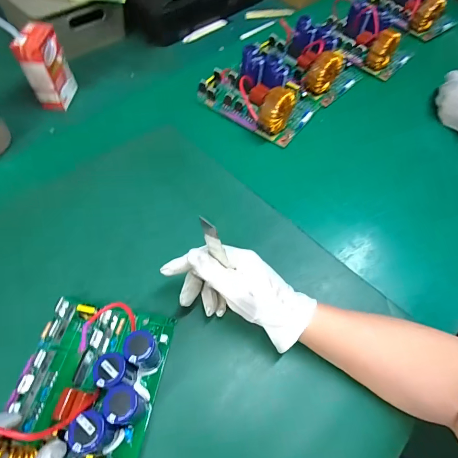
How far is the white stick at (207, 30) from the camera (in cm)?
69.0
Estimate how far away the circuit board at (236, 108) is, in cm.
54.5
